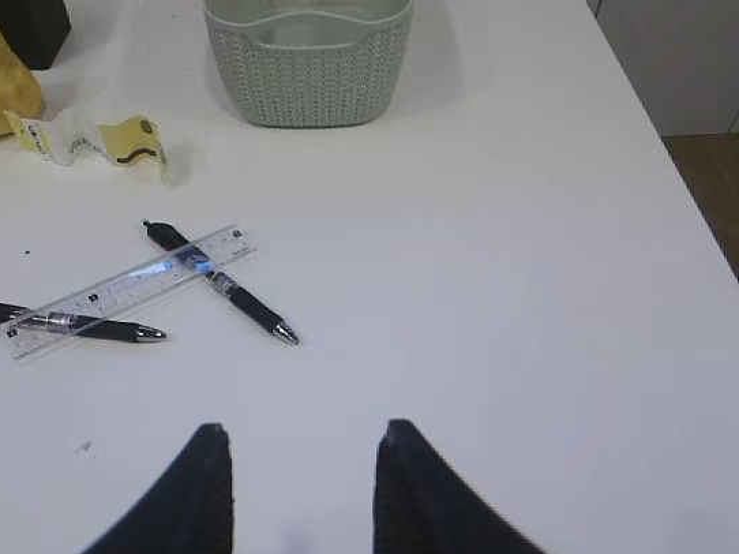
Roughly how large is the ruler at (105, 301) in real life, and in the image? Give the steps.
Physical size ≈ 16.0 cm
Opposite edges: (8, 343), (251, 240)
Apparent size = √((251 − 8)² + (343 − 240)²) = 264 px
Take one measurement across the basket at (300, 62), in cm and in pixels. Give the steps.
Physical size ≈ 13.3 cm
Opposite edges: (217, 64), (401, 64)
Apparent size = 401 − 217 = 184 px
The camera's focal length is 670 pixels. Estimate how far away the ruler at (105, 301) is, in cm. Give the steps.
Distance from the camera = focal length × physical size / apparent size = 670 × 16.0 / 264 = 40.6 cm
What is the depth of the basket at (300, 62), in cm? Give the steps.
Distance from the camera = focal length × physical size / apparent size = 670 × 13.3 / 184 = 48.4 cm
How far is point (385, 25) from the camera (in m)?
0.445
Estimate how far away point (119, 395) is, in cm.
37.9
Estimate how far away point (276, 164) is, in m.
0.499
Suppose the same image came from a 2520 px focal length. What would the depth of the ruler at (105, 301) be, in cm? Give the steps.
Distance from the camera = focal length × physical size / apparent size = 2520 × 16.0 / 264 = 152.7 cm
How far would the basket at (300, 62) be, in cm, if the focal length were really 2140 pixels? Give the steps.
Distance from the camera = focal length × physical size / apparent size = 2140 × 13.3 / 184 = 154.7 cm
